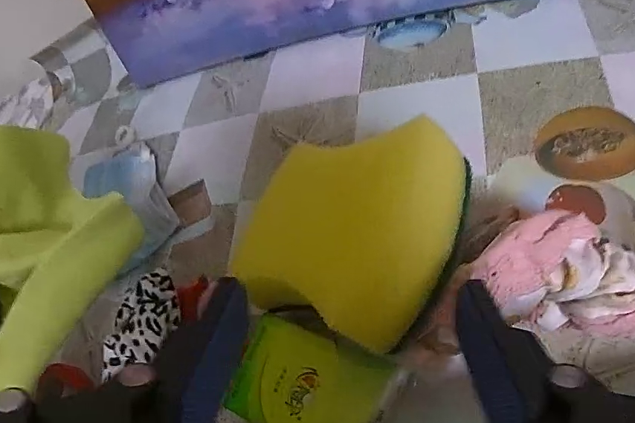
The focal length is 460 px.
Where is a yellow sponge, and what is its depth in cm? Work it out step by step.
Position in the image: (352, 231)
Edge pixels: (320, 315), (392, 130)
Size in pixels = sqrt((392 - 320)**2 + (315 - 130)**2) = 199 px
True size ~ 6.7 cm
Distance from the camera = focal length * true size / size in pixels = 460 * 6.7 / 199 = 15.5 cm
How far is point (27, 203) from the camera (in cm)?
13.7
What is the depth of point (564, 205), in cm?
17.8
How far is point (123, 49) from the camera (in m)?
0.332
